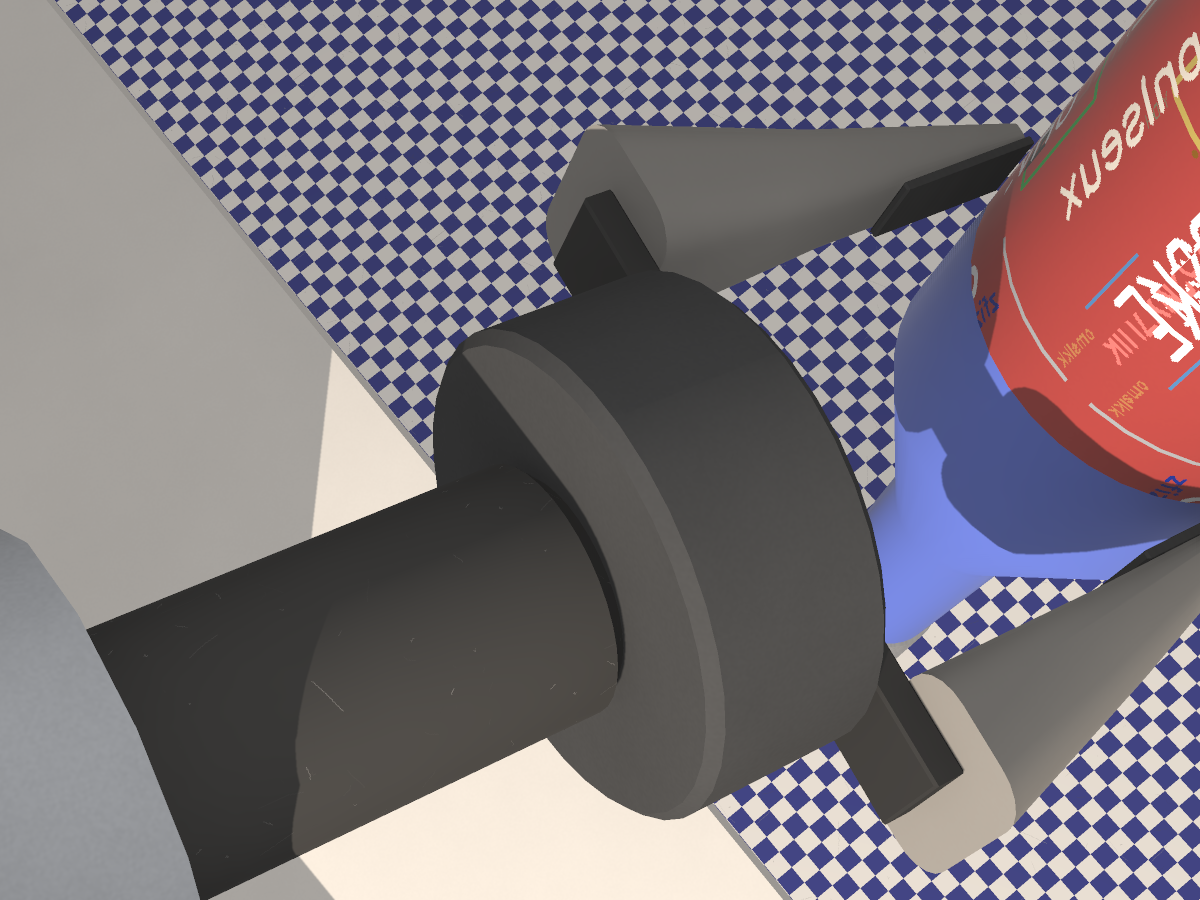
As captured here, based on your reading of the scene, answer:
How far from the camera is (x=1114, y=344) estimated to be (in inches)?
13.47

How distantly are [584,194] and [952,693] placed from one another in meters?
0.108

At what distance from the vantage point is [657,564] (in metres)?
0.296

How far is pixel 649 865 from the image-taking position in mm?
570

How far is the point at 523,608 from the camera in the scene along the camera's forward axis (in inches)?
11.89

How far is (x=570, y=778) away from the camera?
0.580 metres

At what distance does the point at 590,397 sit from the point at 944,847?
0.098 m

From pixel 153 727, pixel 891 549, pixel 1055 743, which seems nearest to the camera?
pixel 153 727

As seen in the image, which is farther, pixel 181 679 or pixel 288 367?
pixel 288 367

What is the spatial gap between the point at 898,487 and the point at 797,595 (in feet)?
0.475

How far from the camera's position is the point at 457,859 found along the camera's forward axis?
22.73 inches

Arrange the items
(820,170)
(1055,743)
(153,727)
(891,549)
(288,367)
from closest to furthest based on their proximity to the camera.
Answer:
(153,727) < (1055,743) < (820,170) < (891,549) < (288,367)

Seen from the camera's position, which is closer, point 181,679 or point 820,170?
point 181,679

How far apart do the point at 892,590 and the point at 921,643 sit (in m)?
0.918

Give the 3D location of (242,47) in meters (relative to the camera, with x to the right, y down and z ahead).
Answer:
(-0.272, -0.306, 1.580)

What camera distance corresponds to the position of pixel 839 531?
0.993ft

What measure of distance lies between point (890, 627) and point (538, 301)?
1.015 m

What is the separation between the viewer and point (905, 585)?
0.465 metres

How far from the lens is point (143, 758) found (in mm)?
259

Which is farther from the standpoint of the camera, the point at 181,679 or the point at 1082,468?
the point at 1082,468

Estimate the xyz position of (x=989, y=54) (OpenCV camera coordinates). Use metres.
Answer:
(0.281, -0.285, 1.498)

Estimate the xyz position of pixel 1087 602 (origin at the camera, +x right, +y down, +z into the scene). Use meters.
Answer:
(0.080, 0.025, 0.340)

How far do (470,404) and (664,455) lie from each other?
1.94 inches
